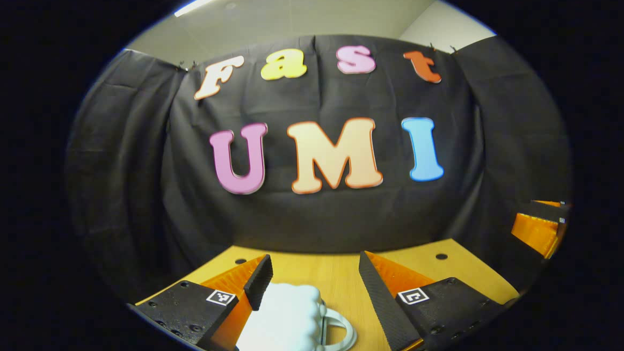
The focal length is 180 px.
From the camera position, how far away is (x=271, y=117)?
0.629 metres

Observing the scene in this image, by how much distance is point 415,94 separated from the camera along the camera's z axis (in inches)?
21.20

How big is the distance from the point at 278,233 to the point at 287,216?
9.6cm

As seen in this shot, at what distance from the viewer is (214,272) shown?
512 mm

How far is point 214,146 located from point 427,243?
41.91 inches

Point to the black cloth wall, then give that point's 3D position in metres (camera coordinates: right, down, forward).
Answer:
(323, 220), at (0.041, 0.192, 0.621)

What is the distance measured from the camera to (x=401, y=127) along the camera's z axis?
1.855 feet

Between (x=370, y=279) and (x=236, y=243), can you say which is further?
(x=236, y=243)

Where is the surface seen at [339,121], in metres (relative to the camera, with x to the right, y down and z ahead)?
(0.098, -0.226, 0.600)

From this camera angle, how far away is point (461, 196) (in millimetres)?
515

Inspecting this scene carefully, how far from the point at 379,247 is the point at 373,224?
0.410ft

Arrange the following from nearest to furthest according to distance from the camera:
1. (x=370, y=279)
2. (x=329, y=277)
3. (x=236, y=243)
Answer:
(x=370, y=279), (x=329, y=277), (x=236, y=243)

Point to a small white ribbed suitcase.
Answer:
[285, 322]

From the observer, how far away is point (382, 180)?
58.4 cm

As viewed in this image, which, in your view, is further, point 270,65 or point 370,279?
point 270,65

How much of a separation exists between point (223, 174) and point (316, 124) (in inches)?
17.74

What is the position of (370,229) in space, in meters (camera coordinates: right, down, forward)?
(0.224, 0.233, 0.599)

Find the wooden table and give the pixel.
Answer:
(457,263)

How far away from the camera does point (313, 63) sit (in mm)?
590

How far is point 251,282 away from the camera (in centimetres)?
8.6
